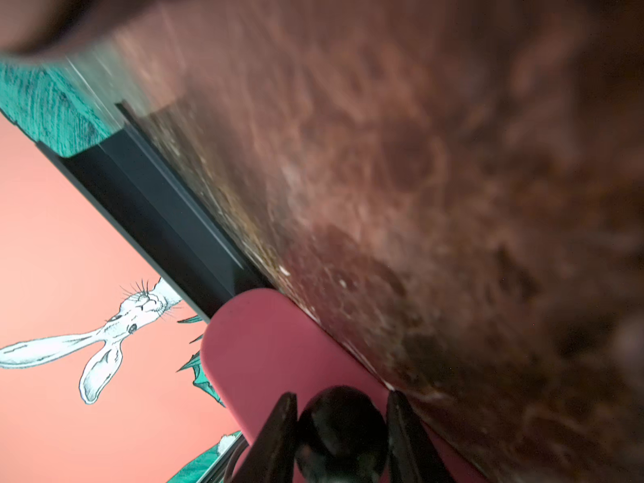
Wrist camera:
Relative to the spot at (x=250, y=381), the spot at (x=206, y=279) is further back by 0.060 m.
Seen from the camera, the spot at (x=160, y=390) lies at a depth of 0.553 m.
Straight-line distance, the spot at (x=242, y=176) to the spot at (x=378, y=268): 0.045 m.
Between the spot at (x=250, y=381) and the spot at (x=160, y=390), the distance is 0.579 m.
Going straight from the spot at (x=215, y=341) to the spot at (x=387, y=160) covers 0.117 m.
